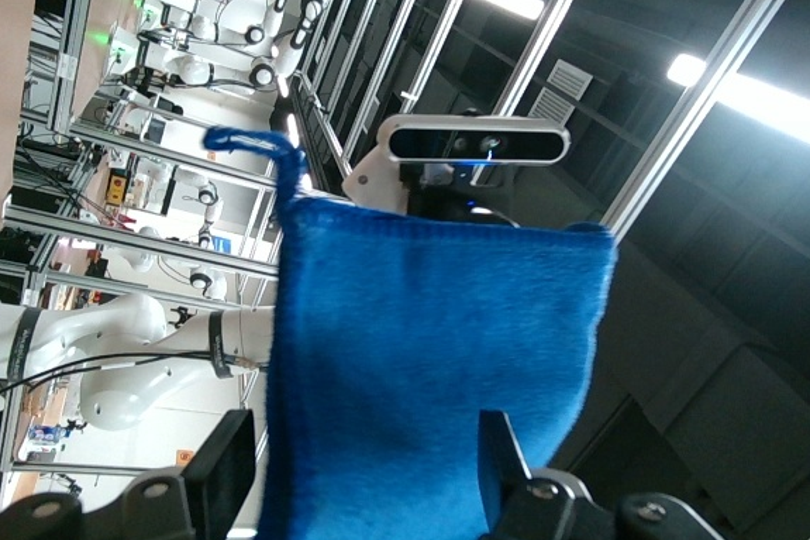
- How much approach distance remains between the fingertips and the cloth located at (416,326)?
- 12 millimetres
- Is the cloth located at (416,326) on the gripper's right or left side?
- Right
